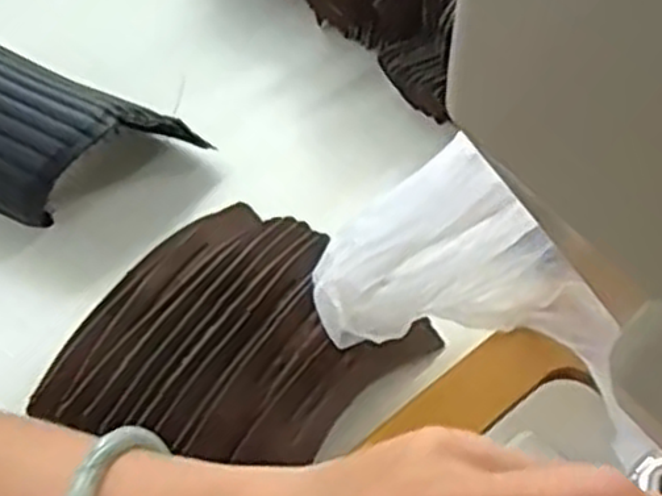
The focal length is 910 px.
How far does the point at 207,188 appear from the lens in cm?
51.3

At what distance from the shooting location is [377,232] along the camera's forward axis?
0.382 m

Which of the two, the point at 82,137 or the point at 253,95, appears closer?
the point at 82,137

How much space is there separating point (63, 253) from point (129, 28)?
0.555 feet

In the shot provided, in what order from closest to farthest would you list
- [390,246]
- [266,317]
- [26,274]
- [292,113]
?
[390,246]
[266,317]
[26,274]
[292,113]

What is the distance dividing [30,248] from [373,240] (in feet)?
0.659

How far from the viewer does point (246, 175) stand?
0.525 metres

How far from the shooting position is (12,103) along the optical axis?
1.463 ft

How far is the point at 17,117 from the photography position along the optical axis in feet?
1.457

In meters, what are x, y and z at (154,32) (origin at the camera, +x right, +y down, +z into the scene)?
(-0.112, -0.136, 0.570)

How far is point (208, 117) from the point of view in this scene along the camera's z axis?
535 millimetres

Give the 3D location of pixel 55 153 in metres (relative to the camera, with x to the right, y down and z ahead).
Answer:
(-0.133, -0.046, 0.435)

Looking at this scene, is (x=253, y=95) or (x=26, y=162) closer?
(x=26, y=162)

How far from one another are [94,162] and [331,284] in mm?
188

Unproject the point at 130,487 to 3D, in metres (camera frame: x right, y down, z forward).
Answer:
(-0.060, 0.072, 0.270)

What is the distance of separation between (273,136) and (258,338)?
0.164 m

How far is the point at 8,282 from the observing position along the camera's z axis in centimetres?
46.6

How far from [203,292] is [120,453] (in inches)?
6.06

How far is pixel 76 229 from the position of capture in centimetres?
48.7

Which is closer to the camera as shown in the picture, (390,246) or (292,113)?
(390,246)

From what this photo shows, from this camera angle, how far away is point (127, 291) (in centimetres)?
43.1

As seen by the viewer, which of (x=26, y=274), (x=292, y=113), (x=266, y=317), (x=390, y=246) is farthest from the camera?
(x=292, y=113)

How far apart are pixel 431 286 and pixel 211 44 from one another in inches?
10.04
